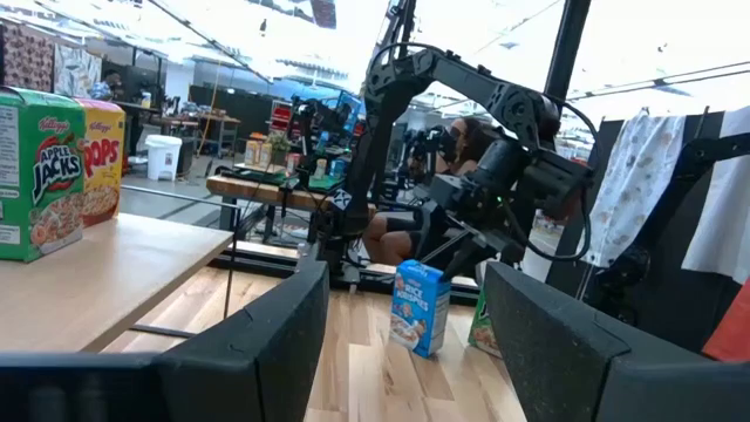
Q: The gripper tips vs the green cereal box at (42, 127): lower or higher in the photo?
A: The gripper tips are lower in the photo.
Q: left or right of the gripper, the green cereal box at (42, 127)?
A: Going by the photo, left.
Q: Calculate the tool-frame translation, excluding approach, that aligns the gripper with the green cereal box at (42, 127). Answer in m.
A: It's 0.263 m to the left and 0.020 m up.
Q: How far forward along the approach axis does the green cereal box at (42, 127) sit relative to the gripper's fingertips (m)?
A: 0.190 m or so.
